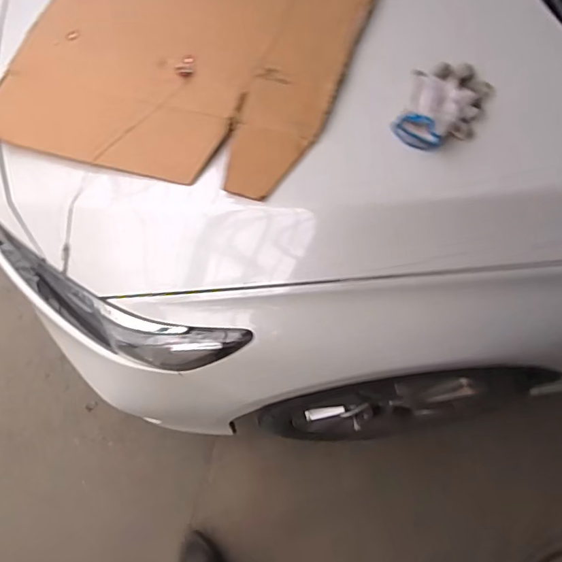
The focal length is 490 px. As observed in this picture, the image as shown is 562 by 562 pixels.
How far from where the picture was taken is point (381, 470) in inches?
57.87

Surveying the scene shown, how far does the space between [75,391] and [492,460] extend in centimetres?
124.4

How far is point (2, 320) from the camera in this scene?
1.56 meters

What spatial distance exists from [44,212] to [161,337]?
30.1 cm

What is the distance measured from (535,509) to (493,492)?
0.358 feet

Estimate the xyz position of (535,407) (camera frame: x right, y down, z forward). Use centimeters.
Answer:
(69.2, 34.4, 133.0)

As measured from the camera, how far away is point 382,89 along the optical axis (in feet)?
3.52

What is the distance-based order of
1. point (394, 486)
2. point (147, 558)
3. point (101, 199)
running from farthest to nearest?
point (394, 486) → point (147, 558) → point (101, 199)

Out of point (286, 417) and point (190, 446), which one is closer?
point (286, 417)

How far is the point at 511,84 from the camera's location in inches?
37.74

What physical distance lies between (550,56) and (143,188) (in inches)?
29.98

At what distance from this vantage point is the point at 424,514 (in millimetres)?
1419

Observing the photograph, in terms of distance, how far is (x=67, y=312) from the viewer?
37.33 inches

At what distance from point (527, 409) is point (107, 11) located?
1399 mm

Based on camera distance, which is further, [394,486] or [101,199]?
[394,486]

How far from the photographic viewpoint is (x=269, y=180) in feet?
2.57

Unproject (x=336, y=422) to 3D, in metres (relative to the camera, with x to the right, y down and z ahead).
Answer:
(0.143, 0.365, 1.259)

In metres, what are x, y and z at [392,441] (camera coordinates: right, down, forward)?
(0.342, 0.490, 1.498)

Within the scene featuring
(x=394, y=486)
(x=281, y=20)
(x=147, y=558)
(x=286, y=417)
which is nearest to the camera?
(x=281, y=20)

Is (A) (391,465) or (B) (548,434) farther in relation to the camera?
(A) (391,465)

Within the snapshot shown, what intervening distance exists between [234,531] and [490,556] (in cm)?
70.7

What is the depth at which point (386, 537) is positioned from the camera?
1.36m

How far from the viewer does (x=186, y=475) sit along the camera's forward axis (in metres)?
1.36
